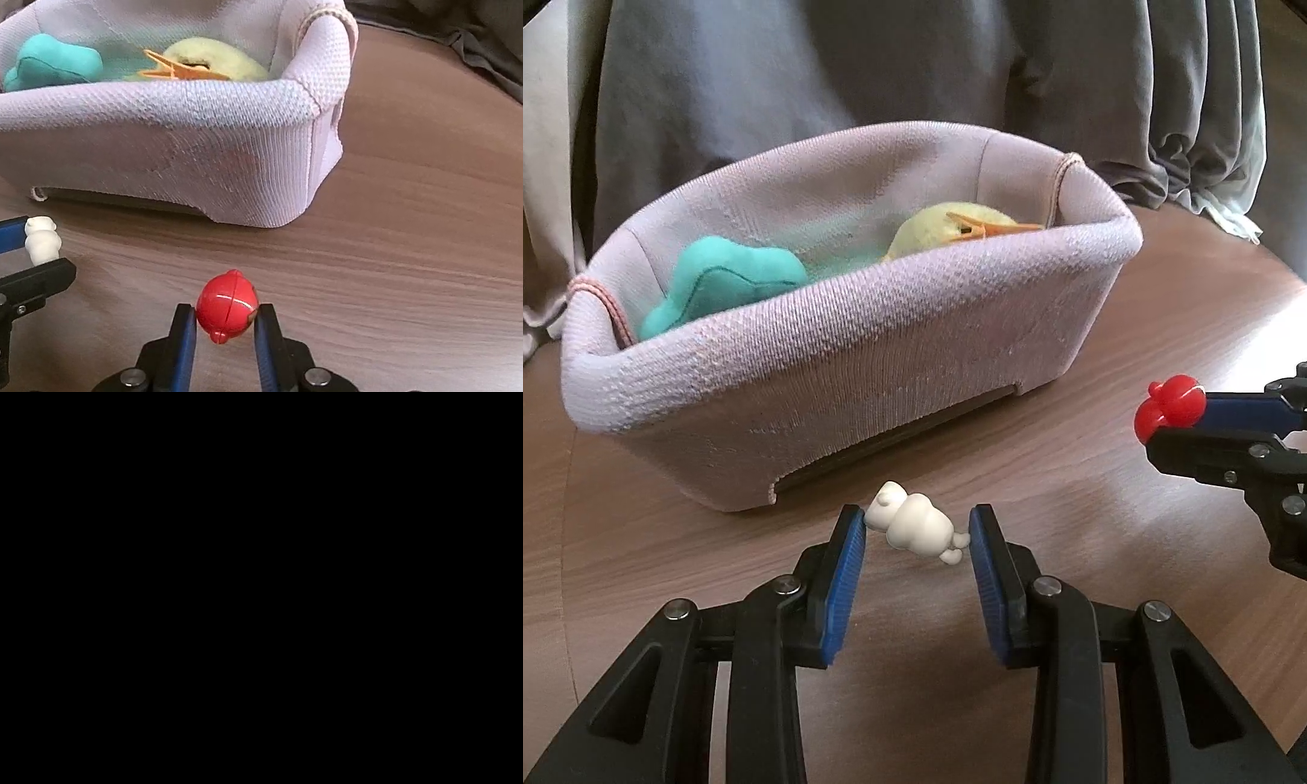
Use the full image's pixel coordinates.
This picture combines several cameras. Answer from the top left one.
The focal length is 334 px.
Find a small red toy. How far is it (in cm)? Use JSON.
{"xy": [226, 305], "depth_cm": 10.3}
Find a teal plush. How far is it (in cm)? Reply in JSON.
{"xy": [54, 61], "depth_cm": 16.4}
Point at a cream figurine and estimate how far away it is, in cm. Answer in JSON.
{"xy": [42, 242], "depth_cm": 15.8}
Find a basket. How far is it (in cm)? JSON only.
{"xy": [153, 126], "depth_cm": 11.1}
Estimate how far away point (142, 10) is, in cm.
19.7
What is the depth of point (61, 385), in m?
0.15
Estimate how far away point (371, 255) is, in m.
0.18
